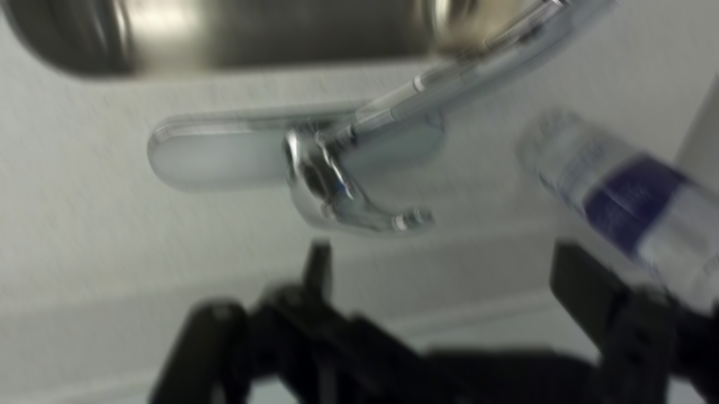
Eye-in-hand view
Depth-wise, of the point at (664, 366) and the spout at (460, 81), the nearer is the point at (664, 366).
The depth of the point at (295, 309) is 0.110 metres.
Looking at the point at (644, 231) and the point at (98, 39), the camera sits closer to the point at (644, 231).
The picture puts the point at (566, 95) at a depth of 0.408 metres.
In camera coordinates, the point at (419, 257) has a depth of 0.451 metres.
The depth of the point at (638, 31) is 0.390 metres.
